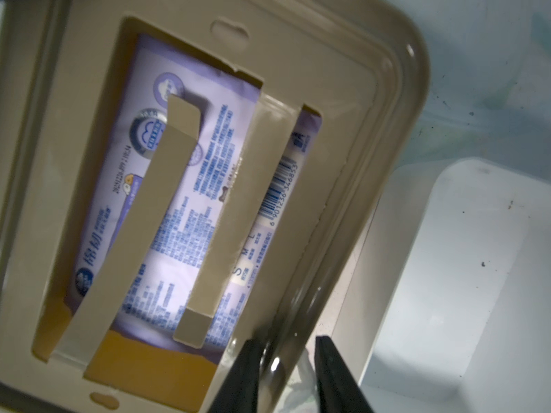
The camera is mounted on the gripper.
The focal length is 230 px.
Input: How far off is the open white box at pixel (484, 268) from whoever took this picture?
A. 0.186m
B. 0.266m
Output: A
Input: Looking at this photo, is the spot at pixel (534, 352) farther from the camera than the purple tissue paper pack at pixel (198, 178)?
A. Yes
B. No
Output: A
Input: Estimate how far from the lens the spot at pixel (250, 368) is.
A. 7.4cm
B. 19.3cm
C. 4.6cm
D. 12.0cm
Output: A
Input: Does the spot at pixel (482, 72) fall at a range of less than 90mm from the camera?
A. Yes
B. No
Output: B
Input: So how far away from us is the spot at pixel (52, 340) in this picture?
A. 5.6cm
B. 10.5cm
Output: B
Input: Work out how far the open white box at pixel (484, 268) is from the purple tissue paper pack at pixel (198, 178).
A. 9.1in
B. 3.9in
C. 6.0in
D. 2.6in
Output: A
